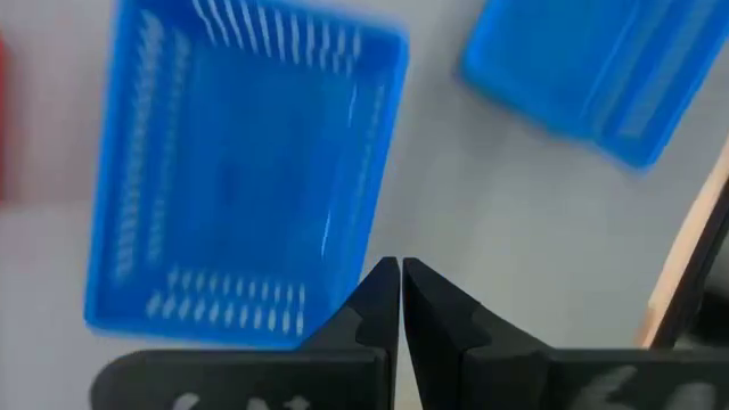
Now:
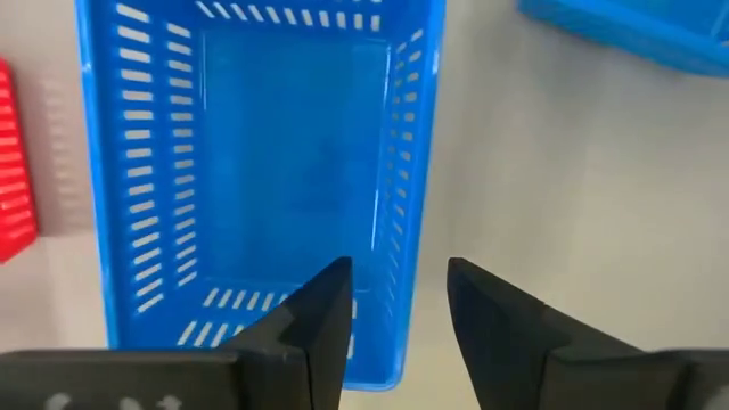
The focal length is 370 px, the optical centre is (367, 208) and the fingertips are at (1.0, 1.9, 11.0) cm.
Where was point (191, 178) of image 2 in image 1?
[169, 168]
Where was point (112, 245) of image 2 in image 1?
[105, 226]
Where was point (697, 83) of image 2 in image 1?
[573, 149]
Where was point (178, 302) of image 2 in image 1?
[144, 280]
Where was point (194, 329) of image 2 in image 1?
[159, 304]
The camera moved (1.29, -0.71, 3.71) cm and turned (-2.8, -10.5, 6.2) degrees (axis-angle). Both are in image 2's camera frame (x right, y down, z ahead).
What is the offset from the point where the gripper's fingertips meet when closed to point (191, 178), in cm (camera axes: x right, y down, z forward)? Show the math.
Match in image 1: (169, 168)
Lens distortion: small
With the camera's turn undone = (169, 168) rotated by (2.8, 10.5, -6.2) degrees = (245, 170)
Disparity in x = 245 - 191 = 54 px
Pixels from centre = 245 - 367 = -122 px
Depth = (focal length * move right - pixels from centre * move ahead) / disparity = (370 * 1.29 - (-122) * 3.71) / 54 = (477.3 - (-452.62)) / 54 = 929.92 / 54 = 17.2 cm
Right of the camera = (x - centre x) * depth / focal length = (191 - 367) * 17.2 / 370 = -8.2 cm
Down from the camera = (y - centre y) * depth / focal length = (178 - 208) * 17.2 / 370 = -1.4 cm
From the fingertips = (right, down, depth) - fingertips = (-8.2, -1.4, 17.2) - (1.0, 1.9, 11.0) = (-9.2, -3.3, 6.2) cm
Between the fingers? no
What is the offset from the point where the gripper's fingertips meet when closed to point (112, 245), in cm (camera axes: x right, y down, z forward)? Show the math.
Match in image 1: (105, 226)
Lens distortion: small
With the camera's turn undone = (105, 226) rotated by (2.8, 10.5, -6.2) degrees = (199, 229)
Disparity in x = 199 - 112 = 87 px
Pixels from centre = 199 - 367 = -168 px
Depth = (focal length * move right - pixels from centre * move ahead) / disparity = (370 * 1.29 - (-168) * 3.71) / 87 = (477.3 - (-623.28)) / 87 = 1100.58 / 87 = 12.7 cm
Right of the camera = (x - centre x) * depth / focal length = (112 - 367) * 12.7 / 370 = -8.8 cm
Down from the camera = (y - centre y) * depth / focal length = (245 - 208) * 12.7 / 370 = 1.3 cm
From the fingertips = (right, down, depth) - fingertips = (-8.8, 1.3, 12.7) - (1.0, 1.9, 11.0) = (-9.8, -0.6, 1.7) cm
Between the fingers? no
